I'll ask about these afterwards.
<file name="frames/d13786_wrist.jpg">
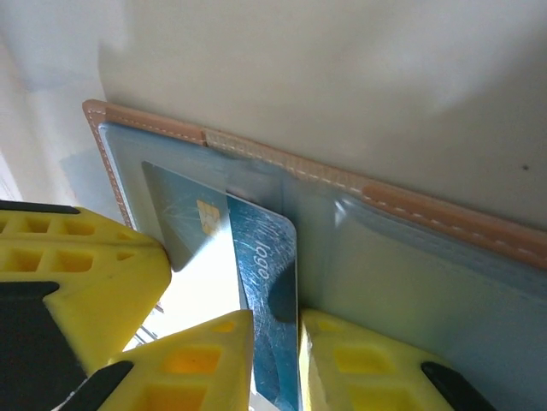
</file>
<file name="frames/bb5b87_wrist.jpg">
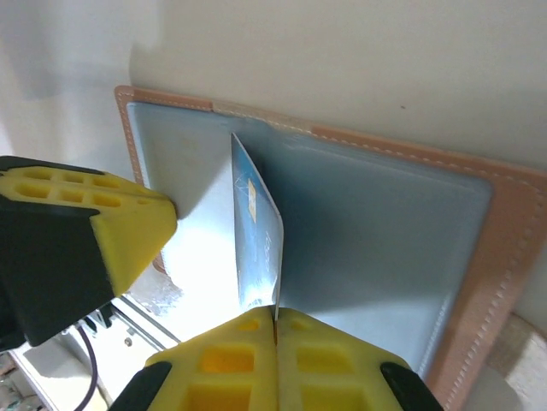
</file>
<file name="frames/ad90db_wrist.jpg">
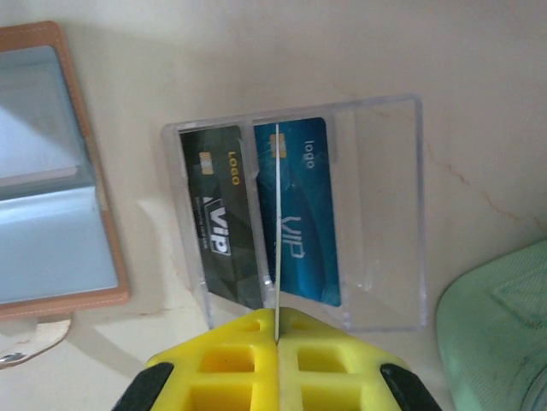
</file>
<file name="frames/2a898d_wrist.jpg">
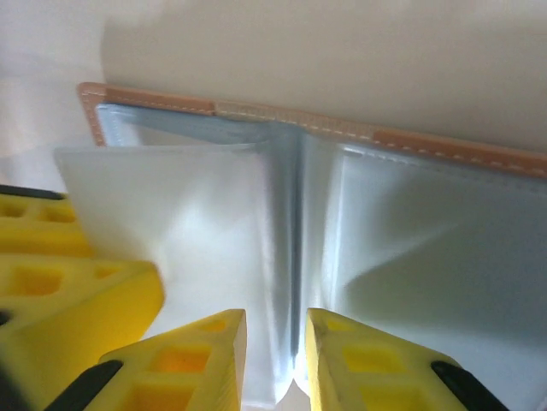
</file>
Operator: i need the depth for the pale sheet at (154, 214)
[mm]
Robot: The image puts the pale sheet at (154, 214) at a depth of 85mm.
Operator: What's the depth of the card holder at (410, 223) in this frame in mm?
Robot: The card holder at (410, 223) sits 72mm from the camera.
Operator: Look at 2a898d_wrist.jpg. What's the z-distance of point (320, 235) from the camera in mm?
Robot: As far as I can tell, point (320, 235) is 86mm from the camera.
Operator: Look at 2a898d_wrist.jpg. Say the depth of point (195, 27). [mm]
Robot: Point (195, 27) is at a depth of 86mm.
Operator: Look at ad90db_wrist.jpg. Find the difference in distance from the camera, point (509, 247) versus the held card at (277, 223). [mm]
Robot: Point (509, 247) is farther from the camera than the held card at (277, 223) by 52mm.
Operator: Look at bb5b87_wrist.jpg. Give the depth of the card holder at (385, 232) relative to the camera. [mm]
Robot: The image puts the card holder at (385, 232) at a depth of 93mm.
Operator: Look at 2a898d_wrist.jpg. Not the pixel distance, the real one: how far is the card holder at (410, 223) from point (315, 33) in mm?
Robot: Measured in 3D, the distance from the card holder at (410, 223) to point (315, 33) is 45mm.
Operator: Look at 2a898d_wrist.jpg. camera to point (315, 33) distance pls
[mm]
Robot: The scene depth at point (315, 33) is 71mm.
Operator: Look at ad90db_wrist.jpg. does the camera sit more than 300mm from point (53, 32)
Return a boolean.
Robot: False
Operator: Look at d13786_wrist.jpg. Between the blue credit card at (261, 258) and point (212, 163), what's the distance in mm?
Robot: The distance of the blue credit card at (261, 258) from point (212, 163) is about 27mm.
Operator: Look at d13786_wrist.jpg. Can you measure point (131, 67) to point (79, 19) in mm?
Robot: distance from point (131, 67) to point (79, 19) is roughly 25mm
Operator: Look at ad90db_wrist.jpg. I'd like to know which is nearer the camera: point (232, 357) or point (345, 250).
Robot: Of point (232, 357) and point (345, 250), the one in front from the camera's view is point (232, 357).
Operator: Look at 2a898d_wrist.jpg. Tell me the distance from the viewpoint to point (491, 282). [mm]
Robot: The camera's distance to point (491, 282) comes out to 69mm.
